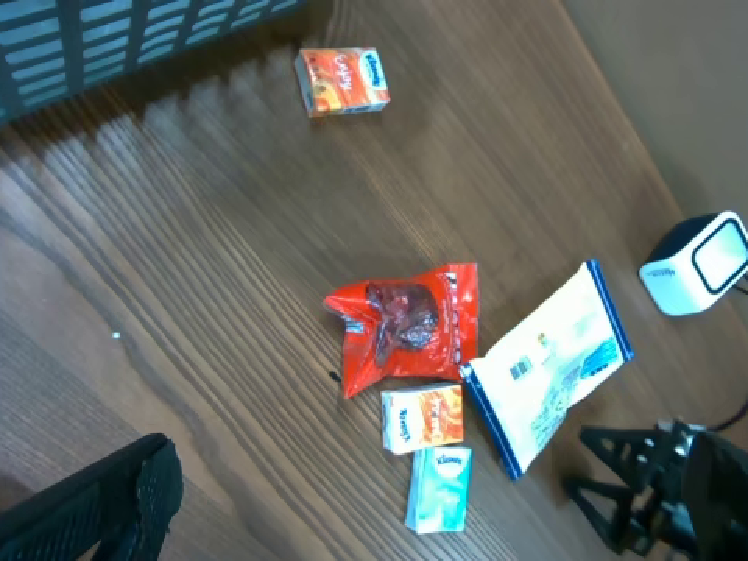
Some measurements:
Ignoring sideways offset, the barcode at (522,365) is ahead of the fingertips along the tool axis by 351 millimetres.
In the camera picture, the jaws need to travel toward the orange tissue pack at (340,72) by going up.
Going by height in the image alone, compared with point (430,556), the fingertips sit higher.
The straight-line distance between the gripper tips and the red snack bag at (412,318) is 331 millimetres.
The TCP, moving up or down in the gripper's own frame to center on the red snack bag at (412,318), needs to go 143 millimetres down.
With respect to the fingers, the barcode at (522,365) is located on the right.
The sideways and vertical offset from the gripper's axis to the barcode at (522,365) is 91 millimetres right and 228 millimetres down.
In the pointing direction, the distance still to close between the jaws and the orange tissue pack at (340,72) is 400 millimetres.
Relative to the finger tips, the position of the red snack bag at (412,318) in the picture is higher.
